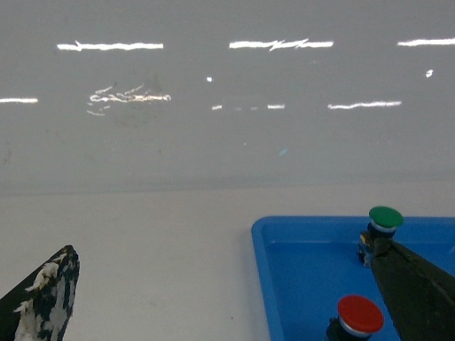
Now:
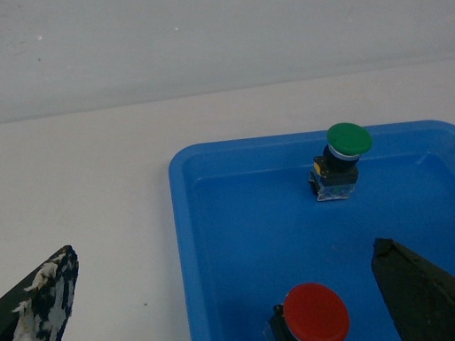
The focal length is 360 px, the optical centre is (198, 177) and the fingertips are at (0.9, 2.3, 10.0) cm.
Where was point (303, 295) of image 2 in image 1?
[351, 302]
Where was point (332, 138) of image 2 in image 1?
[373, 215]
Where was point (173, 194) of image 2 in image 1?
[255, 247]
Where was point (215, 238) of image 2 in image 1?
[286, 282]
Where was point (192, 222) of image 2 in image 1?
[270, 265]
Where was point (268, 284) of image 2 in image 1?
[324, 317]
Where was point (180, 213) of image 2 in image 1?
[262, 257]
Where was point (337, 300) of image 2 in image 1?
[375, 308]
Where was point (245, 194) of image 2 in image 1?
[307, 256]
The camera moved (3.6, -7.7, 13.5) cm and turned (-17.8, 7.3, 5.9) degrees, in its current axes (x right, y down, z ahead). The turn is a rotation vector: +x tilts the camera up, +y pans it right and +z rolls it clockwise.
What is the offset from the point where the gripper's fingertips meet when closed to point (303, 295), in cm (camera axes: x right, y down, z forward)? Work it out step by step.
Match in image 1: (351, 302)
Lens distortion: small
Corrected for the turn = (351, 302) rotated by (17.8, -7.3, -5.9) degrees = (299, 170)
Shift in y = 170 - 295 = -125 px
Pixels from centre = 170 - 177 = -7 px
Depth = (focal length · move down - pixels from centre · move ahead) / shift = (360 · (-7.7) - (-7) · 13.5) / (-125) = (-2772 - (-94.5)) / (-125) = -2677.5 / (-125) = 21.4 cm
Right of the camera = (x - centre x) · depth / focal length = (303 - 198) · 21.4 / 360 = 6.2 cm
Down from the camera = (y - centre y) · depth / focal length = (295 - 177) · 21.4 / 360 = 7.0 cm
Offset = (right, down, depth) - fingertips = (6.2, 7.0, 21.4) - (0.9, 2.3, 10.0) = (5.3, 4.7, 11.4) cm
If I closed now, would that point be between the fingertips? no
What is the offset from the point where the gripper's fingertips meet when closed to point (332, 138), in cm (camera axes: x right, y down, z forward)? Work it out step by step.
Match in image 1: (373, 215)
Lens distortion: small
Corrected for the turn = (373, 215) rotated by (17.8, -7.3, -5.9) degrees = (319, 87)
Shift in y = 87 - 138 = -51 px
Pixels from centre = 87 - 177 = -90 px
Depth = (focal length · move down - pixels from centre · move ahead) / shift = (360 · (-7.7) - (-90) · 13.5) / (-51) = (-2772 - (-1215)) / (-51) = -1557 / (-51) = 30.5 cm
Right of the camera = (x - centre x) · depth / focal length = (332 - 198) · 30.5 / 360 = 11.4 cm
Down from the camera = (y - centre y) · depth / focal length = (138 - 177) · 30.5 / 360 = -3.3 cm
Offset = (right, down, depth) - fingertips = (11.4, -3.3, 30.5) - (0.9, 2.3, 10.0) = (10.5, -5.6, 20.5) cm
If I closed now, would that point be between the fingertips? no
